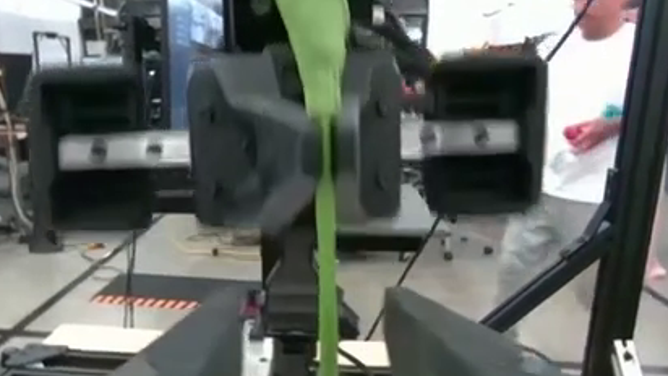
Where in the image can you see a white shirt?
(579, 94)

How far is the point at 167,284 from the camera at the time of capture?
323.9 centimetres

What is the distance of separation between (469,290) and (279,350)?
3.04m

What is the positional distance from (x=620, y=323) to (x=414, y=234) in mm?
637

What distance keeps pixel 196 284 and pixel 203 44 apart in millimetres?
2211

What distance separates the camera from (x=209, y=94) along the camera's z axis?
0.581 feet

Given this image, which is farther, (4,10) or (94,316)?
(4,10)

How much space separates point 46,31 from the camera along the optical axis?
5135 millimetres

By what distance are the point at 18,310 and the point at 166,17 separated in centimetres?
244.7

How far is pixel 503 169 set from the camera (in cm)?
21.9

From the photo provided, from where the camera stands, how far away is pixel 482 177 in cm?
21.9

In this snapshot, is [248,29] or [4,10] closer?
[248,29]

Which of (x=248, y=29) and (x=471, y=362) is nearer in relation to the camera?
(x=471, y=362)

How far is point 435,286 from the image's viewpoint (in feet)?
11.55

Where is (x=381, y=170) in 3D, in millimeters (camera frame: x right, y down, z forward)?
(15, -5, 179)

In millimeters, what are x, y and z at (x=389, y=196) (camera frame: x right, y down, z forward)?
(19, 3, 184)

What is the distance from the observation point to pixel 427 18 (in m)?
5.22

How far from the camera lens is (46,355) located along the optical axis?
2.166ft
